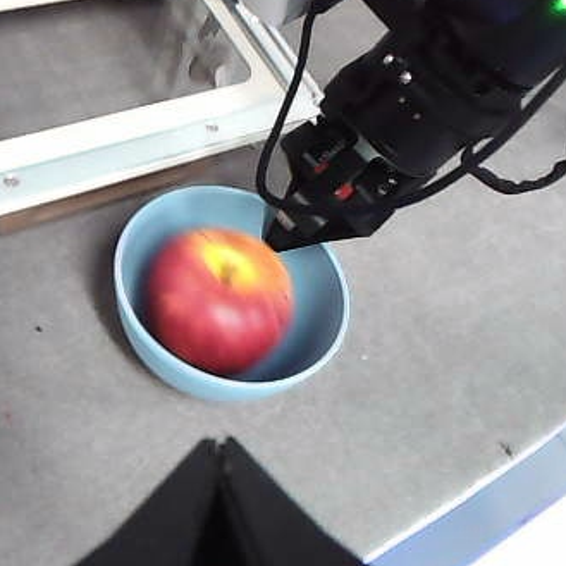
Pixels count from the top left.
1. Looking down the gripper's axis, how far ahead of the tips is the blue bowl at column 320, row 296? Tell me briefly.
Something like 0.270 meters.
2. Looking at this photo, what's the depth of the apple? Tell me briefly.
Around 0.371 meters.
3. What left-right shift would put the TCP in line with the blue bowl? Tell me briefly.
Just about 0.054 meters to the right.
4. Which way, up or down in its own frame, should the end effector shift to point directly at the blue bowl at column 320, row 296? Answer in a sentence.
You'd move down.
